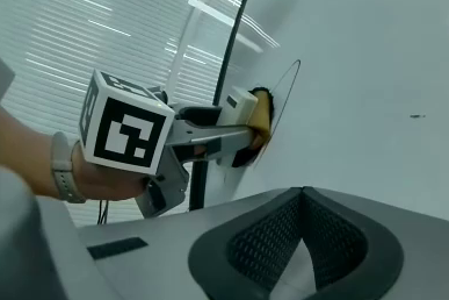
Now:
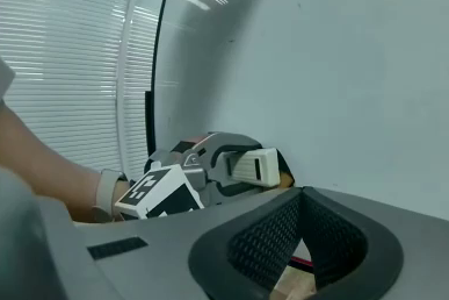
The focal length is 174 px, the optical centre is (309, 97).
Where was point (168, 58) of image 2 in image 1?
hidden
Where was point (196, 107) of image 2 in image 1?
hidden
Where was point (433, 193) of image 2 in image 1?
out of view
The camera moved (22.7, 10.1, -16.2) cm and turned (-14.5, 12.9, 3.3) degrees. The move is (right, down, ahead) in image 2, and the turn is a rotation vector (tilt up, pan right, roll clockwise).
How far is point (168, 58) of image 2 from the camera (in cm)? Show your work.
In image 1: hidden, so can't triangulate
Estimated depth ≈ 40.6 cm
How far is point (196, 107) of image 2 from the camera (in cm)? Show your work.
In image 1: hidden, so can't triangulate
Estimated depth ≈ 35.5 cm
